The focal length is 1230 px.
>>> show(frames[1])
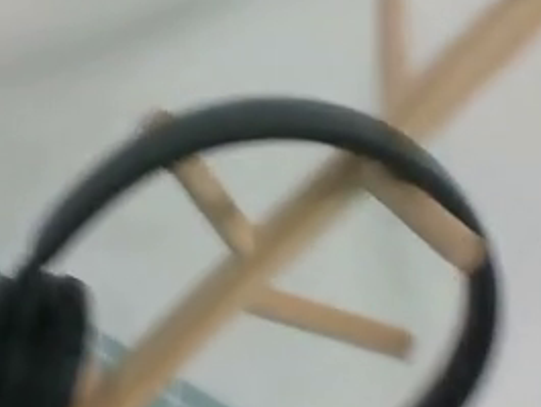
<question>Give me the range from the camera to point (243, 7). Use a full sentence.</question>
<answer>From the look of it, point (243, 7) is 56.7 cm from the camera.</answer>
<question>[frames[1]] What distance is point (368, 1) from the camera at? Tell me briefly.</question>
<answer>The z-distance from the camera to point (368, 1) is 56.9 cm.</answer>
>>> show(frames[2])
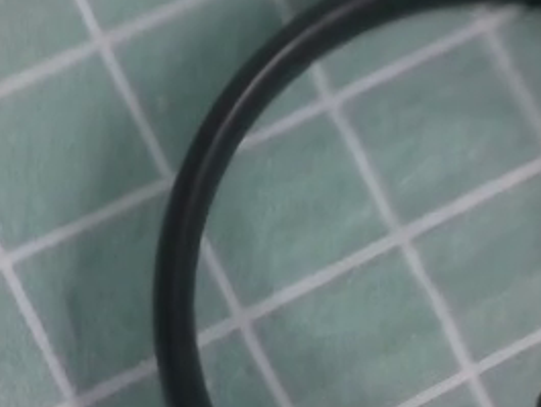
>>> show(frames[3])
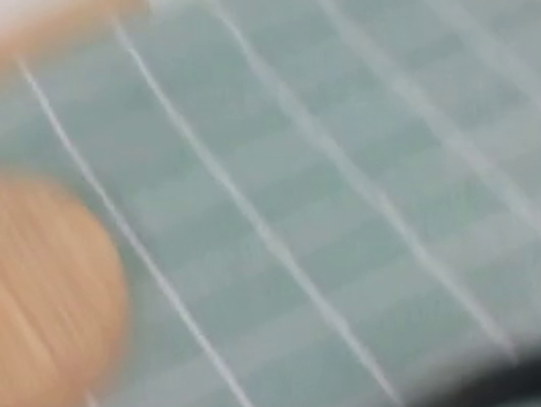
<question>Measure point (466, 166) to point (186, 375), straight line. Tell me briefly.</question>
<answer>The 3D distance between point (466, 166) and point (186, 375) comes to 16.0 cm.</answer>
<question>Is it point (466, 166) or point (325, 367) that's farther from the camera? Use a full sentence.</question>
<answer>Out of point (466, 166) and point (325, 367), the one further from the camera is point (466, 166).</answer>
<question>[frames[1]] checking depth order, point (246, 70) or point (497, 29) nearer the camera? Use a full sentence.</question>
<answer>In the comparison between point (246, 70) and point (497, 29), the closer to the camera is point (497, 29).</answer>
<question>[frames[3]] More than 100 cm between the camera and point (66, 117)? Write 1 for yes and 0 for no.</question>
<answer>0</answer>
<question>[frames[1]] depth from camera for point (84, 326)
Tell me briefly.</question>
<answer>The depth at point (84, 326) is 45.0 cm.</answer>
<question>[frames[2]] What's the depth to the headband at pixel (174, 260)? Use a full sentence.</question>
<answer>Relative to the camera, the headband at pixel (174, 260) sits at a depth of 29.0 cm.</answer>
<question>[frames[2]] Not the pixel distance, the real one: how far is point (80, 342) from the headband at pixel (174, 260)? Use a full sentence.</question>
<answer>The distance separating point (80, 342) and the headband at pixel (174, 260) is roughly 4.0 cm.</answer>
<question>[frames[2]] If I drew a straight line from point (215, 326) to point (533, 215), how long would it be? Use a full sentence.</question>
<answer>Measured in 3D, the distance from point (215, 326) to point (533, 215) is 8.9 cm.</answer>
